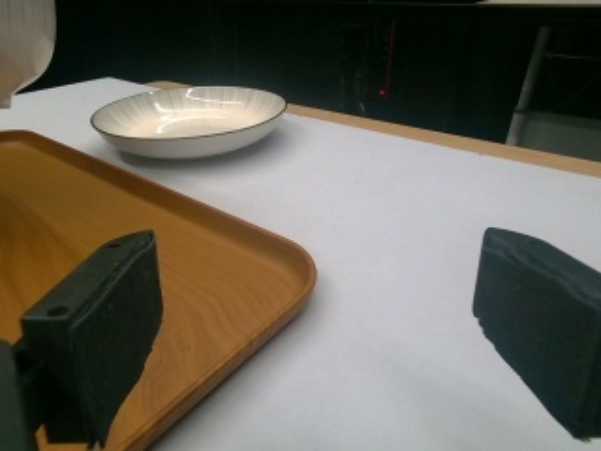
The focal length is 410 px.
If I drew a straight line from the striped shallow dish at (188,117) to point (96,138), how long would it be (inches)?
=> 3.8
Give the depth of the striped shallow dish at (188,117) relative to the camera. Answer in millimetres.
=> 440
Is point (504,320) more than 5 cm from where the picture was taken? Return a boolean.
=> true
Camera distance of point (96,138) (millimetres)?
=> 397
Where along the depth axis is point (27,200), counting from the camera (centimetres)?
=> 27.9
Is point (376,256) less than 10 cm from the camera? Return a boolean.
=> false
